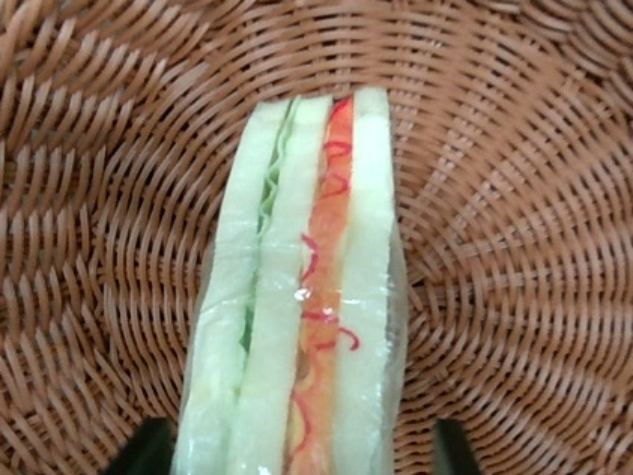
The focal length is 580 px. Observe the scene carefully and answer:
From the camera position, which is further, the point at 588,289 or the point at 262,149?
the point at 588,289

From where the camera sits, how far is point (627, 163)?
20.2cm

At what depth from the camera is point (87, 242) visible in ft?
0.755

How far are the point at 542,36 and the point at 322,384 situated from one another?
14.2 centimetres

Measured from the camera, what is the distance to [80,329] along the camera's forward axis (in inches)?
9.11

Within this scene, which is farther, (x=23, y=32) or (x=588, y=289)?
(x=588, y=289)

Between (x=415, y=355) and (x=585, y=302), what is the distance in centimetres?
6.6

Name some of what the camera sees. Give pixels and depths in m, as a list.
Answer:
- sandwich (301, 382): 0.136 m

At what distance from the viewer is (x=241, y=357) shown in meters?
0.141

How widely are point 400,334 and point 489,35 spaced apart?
0.368ft

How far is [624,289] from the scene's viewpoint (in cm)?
20.9

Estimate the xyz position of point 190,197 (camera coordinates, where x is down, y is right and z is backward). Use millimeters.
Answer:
(-15, -48, -225)

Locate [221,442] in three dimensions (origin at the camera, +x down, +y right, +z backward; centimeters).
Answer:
(4.7, -2.1, -13.3)

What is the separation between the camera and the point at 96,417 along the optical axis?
0.760 feet

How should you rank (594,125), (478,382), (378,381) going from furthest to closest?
1. (478,382)
2. (594,125)
3. (378,381)

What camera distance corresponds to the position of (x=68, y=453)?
0.223 meters

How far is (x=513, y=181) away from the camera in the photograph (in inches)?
8.16
